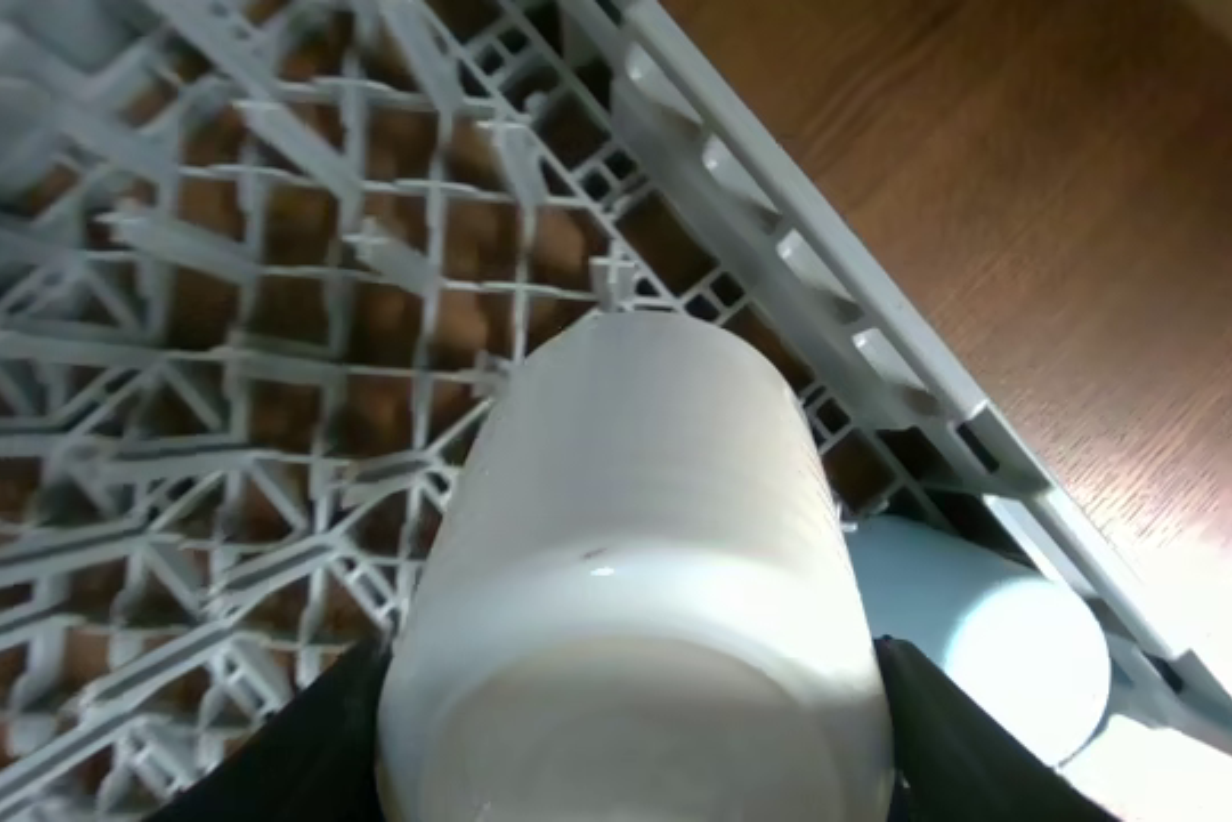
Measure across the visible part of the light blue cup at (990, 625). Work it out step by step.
Physical size: about 9.9 cm
Edge pixels: (860, 529), (1102, 708)
Size in pixels = sqrt((1102 - 860)^2 + (708 - 529)^2) = 301 px
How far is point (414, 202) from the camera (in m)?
0.307
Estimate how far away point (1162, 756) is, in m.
0.321
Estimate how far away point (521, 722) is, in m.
0.071
